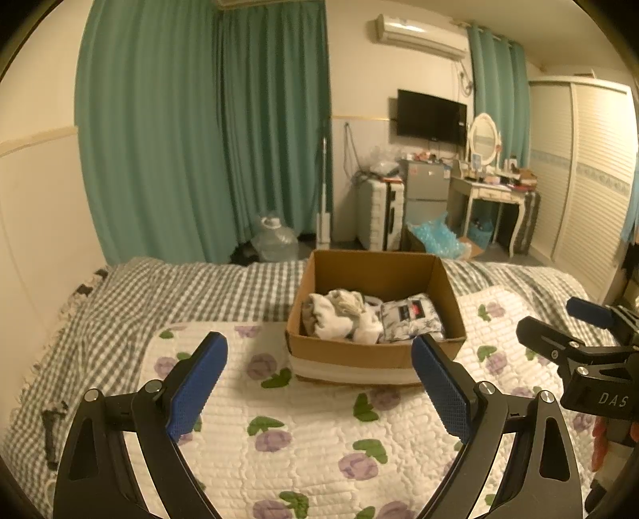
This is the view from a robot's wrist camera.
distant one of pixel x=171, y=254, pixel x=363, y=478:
Pixel x=171, y=254
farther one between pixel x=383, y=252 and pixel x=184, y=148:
Pixel x=184, y=148
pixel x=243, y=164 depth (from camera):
194.1 cm
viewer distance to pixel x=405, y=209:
178.2 cm
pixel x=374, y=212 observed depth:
177.3 cm
